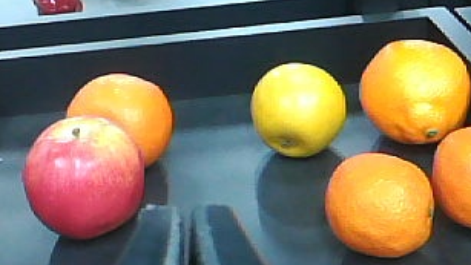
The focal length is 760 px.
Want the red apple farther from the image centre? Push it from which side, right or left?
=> Right.
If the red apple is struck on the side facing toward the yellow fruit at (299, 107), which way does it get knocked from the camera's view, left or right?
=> Left.
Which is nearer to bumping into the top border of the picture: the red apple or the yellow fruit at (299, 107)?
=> The yellow fruit.
